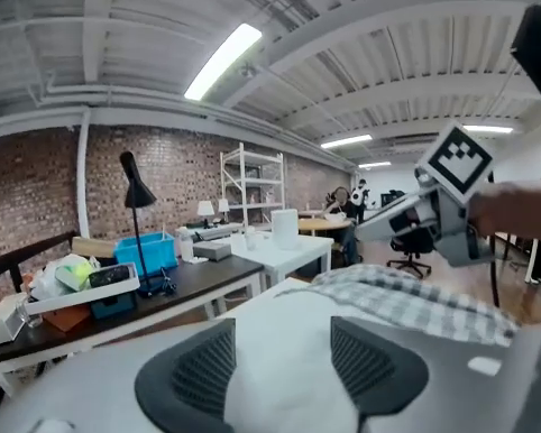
I'd like the distance from the camera to pixel x=183, y=241. No need to be exact. Write numbers in words. eighty-nine centimetres
Can you tell me whether pixel x=289, y=191 or pixel x=150, y=195 is closer to the camera? pixel x=150, y=195
Find which of pixel x=146, y=286 and pixel x=285, y=199 lies farther from the camera. pixel x=285, y=199
What is the Euclidean distance between pixel x=150, y=195 and pixel x=183, y=241? No need to be exact. Write numbers in words. thirty-four centimetres
I need the actual distance from pixel x=289, y=191 to pixel x=146, y=286, not the on-screen one. No need to be exact. Write numbers in words. three hundred ninety-nine centimetres
Pixel x=392, y=230 and pixel x=170, y=148: which is further from the camera? pixel x=170, y=148
